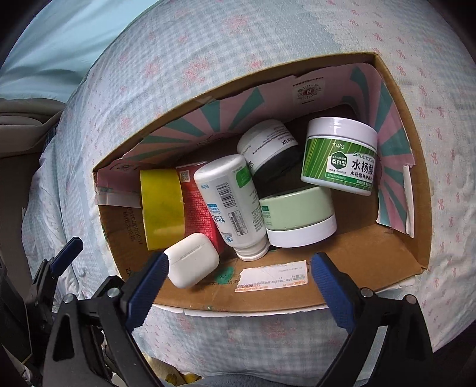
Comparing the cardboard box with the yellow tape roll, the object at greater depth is the yellow tape roll.
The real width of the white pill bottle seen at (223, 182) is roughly 4.3 cm.
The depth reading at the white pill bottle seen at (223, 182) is 14.4 cm.
